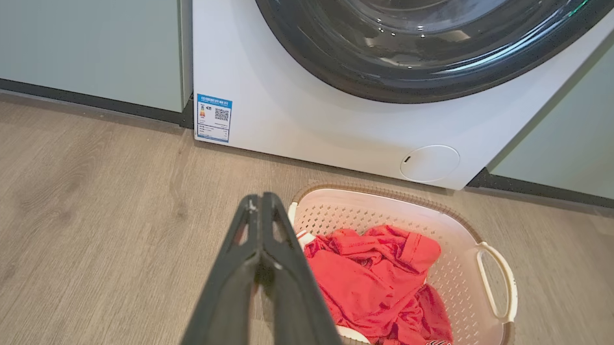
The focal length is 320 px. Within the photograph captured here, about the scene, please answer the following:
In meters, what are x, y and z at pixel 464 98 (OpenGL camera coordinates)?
(0.258, 0.123, -0.550)

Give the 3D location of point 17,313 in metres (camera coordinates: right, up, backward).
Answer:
(-0.408, -0.202, -0.397)

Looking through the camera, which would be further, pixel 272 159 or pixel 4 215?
pixel 272 159

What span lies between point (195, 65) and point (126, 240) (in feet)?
1.054

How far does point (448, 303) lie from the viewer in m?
0.515

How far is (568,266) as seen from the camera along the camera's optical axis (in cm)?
72.2

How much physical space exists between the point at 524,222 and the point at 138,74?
88.8 cm

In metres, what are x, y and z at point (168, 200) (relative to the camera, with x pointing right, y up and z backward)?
(-0.261, -0.052, -0.576)

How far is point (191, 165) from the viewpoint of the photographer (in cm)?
64.3

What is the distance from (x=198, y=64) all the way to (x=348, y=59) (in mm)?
248

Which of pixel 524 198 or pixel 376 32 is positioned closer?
pixel 376 32

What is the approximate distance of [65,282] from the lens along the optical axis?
0.440m

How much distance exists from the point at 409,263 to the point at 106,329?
456 mm

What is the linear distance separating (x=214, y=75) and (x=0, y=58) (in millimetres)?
419

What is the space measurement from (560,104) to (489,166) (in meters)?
0.176

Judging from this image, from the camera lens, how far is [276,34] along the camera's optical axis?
0.445 metres

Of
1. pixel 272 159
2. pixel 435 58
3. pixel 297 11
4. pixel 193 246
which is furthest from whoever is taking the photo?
pixel 272 159

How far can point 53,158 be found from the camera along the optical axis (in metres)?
0.573

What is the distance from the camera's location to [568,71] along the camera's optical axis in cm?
51.6

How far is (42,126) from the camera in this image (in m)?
0.614

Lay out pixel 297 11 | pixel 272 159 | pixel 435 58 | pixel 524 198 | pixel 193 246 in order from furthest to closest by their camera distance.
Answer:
pixel 524 198
pixel 272 159
pixel 193 246
pixel 435 58
pixel 297 11

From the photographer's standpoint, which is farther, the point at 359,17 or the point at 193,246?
the point at 193,246

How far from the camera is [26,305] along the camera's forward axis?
16.05 inches
